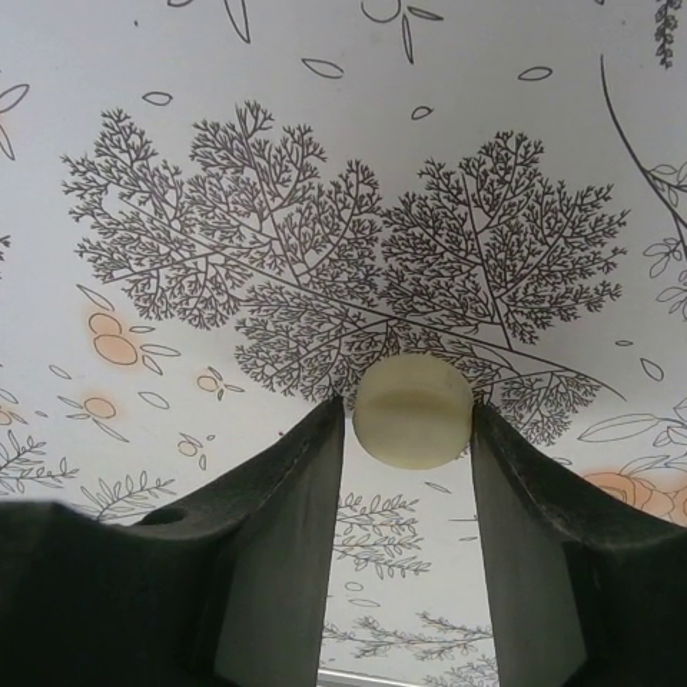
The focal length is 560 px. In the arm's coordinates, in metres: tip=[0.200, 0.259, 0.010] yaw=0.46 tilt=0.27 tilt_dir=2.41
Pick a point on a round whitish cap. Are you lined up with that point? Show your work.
Round whitish cap: at (414, 401)
Going straight down, the gripper lands at: (405, 413)
Error right in the image: about 0.003 m
Error up in the image: about 0.011 m
Image right, in the arm's axes = (cos(yaw), sin(yaw)) = (cos(0.46), sin(0.46)) = (0.896, 0.444)
Image up, in the arm's axes = (-sin(yaw), cos(yaw)) = (-0.444, 0.896)
Move = error right * image right + error up * image up = 0.003 * (0.896, 0.444) + 0.011 * (-0.444, 0.896) = (-0.002, 0.011) m
Goal = tip + move = (0.200, 0.259) + (-0.002, 0.011) = (0.198, 0.270) m
Length of the move = sqrt((-0.002)^2 + 0.011^2) = 0.011 m
Lined up (within 0.02 m)? 0.011 < 0.02, so yes
